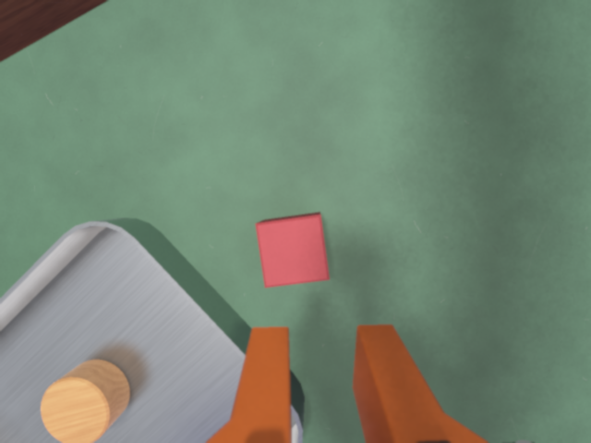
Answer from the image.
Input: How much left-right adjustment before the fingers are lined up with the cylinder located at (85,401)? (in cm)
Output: Left by 12.2 cm
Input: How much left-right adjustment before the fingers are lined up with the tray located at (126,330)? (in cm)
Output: Left by 10.8 cm
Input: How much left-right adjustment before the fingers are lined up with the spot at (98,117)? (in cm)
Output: Left by 12.1 cm
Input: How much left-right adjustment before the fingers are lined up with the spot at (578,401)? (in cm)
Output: Right by 16.1 cm
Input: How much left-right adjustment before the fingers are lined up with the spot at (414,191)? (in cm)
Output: Right by 6.5 cm
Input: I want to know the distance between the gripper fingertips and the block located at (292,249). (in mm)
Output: 82 mm
